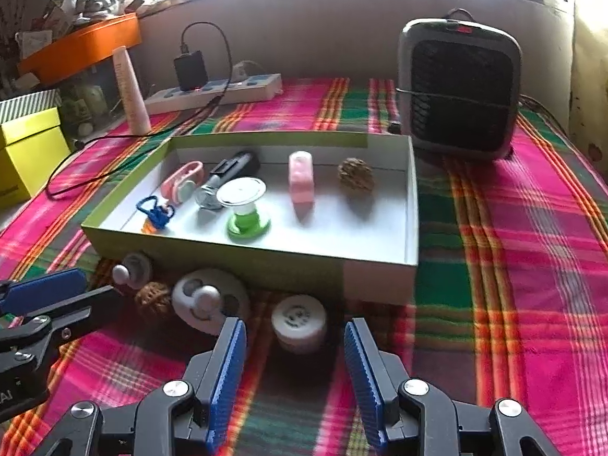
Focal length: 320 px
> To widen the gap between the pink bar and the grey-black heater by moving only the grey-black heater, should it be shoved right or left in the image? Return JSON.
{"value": "right"}
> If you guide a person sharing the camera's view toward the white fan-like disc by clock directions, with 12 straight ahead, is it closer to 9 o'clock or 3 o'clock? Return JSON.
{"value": "9 o'clock"}
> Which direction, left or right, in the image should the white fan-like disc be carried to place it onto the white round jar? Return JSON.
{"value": "right"}
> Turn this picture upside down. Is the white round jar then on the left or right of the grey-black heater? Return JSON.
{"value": "right"}
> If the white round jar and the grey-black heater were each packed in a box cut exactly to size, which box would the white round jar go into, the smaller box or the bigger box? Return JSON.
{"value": "the smaller box"}
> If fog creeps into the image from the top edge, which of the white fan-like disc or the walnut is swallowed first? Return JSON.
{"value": "the walnut"}
